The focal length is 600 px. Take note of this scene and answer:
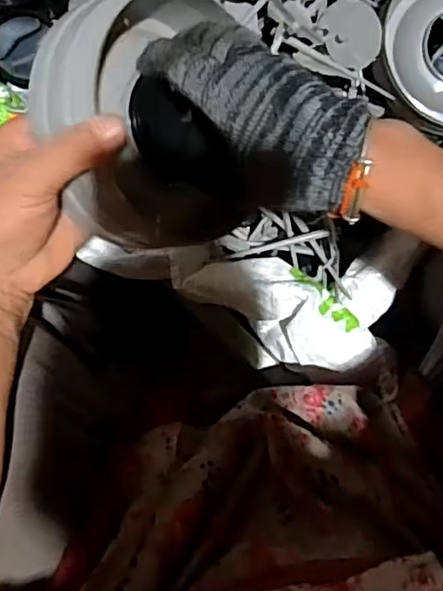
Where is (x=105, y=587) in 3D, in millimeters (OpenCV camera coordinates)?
(-65, 167, 389)

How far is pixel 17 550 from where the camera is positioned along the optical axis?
1.283 feet

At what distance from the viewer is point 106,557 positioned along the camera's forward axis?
389 mm

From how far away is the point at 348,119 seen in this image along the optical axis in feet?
0.989

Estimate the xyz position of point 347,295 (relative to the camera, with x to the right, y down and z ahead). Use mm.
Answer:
(120, -4, 551)

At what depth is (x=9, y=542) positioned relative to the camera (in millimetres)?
388

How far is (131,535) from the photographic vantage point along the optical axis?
1.300ft

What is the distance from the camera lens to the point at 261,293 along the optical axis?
0.520m

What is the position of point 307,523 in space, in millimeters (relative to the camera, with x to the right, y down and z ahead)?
(58, 144, 410)

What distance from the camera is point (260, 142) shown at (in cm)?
30.3

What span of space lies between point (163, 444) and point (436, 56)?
0.452 meters

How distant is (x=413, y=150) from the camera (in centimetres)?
29.6

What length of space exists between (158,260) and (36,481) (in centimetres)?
21.1

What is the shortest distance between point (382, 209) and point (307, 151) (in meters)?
0.051

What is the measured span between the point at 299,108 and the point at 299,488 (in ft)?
0.845

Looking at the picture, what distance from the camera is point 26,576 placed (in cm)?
39.5

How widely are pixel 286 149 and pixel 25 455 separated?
23.9 cm
